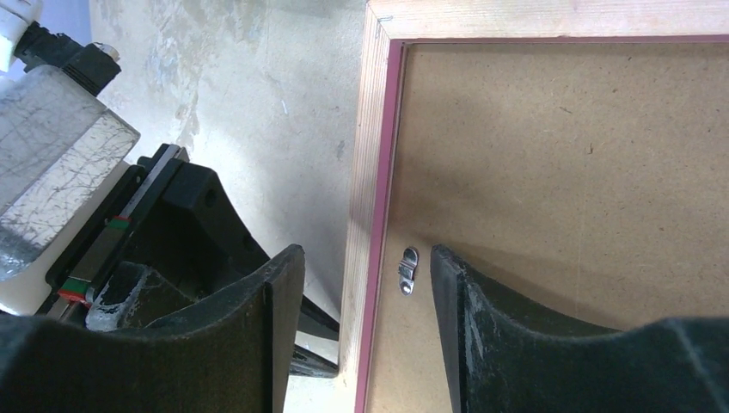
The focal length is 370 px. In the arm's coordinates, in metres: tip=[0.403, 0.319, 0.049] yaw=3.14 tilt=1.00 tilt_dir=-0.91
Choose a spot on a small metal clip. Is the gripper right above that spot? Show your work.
Small metal clip: at (408, 264)
Spot straight below the gripper: (409, 239)
Error right in the picture ≈ 0.000 m
Error up in the picture ≈ -0.012 m
Picture right, in the arm's axes = (cos(yaw), sin(yaw)) = (cos(3.14), sin(3.14)) = (-1.000, 0.002)
Picture up, in the arm's axes = (-sin(yaw), cos(yaw)) = (-0.002, -1.000)
Move = error right * picture right + error up * picture up = 0.000 * (-1.000, 0.002) + (-0.012) * (-0.002, -1.000) = (0.000, 0.012) m
New position = tip + move = (0.403, 0.319) + (0.000, 0.012) = (0.403, 0.331) m
Distance to move = sqrt(0.000^2 + 0.012^2) = 0.012 m
Lined up (within 0.02 m)? 0.012 < 0.02, so yes
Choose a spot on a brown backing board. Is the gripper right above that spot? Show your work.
Brown backing board: at (560, 172)
Spot straight below the gripper: (409, 239)
Error right in the picture ≈ 0.060 m
Error up in the picture ≈ 0.032 m
Picture right, in the arm's axes = (cos(yaw), sin(yaw)) = (cos(3.14), sin(3.14)) = (-1.000, 0.002)
Picture up, in the arm's axes = (-sin(yaw), cos(yaw)) = (-0.002, -1.000)
Move = error right * picture right + error up * picture up = 0.060 * (-1.000, 0.002) + 0.032 * (-0.002, -1.000) = (-0.060, -0.032) m
New position = tip + move = (0.403, 0.319) + (-0.060, -0.032) = (0.343, 0.287) m
Distance to move = sqrt((-0.060)^2 + (-0.032)^2) = 0.068 m
Lined up (within 0.02 m)? 0.068 >= 0.02, so no
